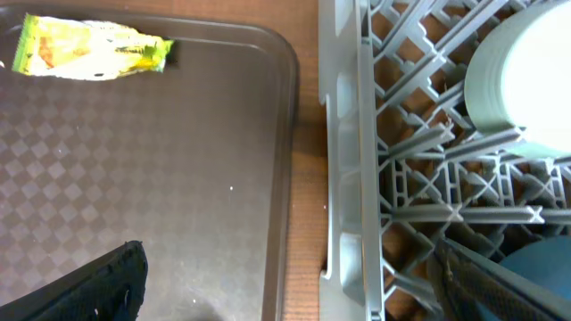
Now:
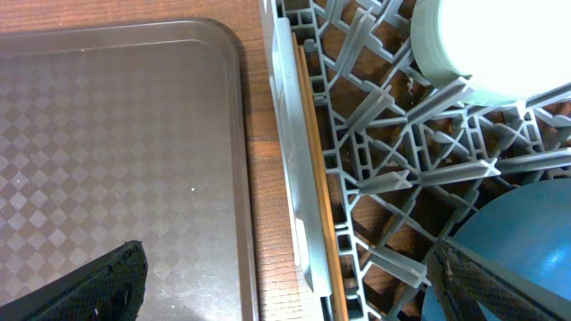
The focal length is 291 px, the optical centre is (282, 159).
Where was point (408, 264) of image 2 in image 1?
hidden
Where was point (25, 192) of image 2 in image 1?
[65, 163]
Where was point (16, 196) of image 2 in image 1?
[55, 165]
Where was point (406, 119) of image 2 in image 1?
[444, 156]
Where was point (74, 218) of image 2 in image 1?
[109, 197]
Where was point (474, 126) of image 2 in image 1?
[504, 173]
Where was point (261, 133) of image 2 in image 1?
[303, 146]
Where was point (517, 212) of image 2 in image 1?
[551, 261]
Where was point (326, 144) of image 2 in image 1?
hidden
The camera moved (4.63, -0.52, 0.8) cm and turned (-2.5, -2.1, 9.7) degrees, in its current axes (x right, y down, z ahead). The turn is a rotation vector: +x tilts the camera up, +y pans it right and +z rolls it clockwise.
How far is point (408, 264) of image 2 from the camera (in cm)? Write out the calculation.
In image 1: hidden, so can't triangulate
Depth by eye ≈ 17.7 cm
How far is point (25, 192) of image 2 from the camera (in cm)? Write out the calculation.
In image 1: (65, 163)
Lens distortion: small
Without the rotation = (65, 163) rotated by (2.5, 2.1, -9.7) degrees = (84, 185)
Shift in x = 84 - 25 = 59 px
Pixels from centre = 84 - 282 = -198 px
Depth = (focal length * move right - pixels from centre * move ahead) / shift = (291 * 4.63 - (-198) * 0.8) / 59 = (1347.33 - (-158.4)) / 59 = 1505.73 / 59 = 25.5 cm
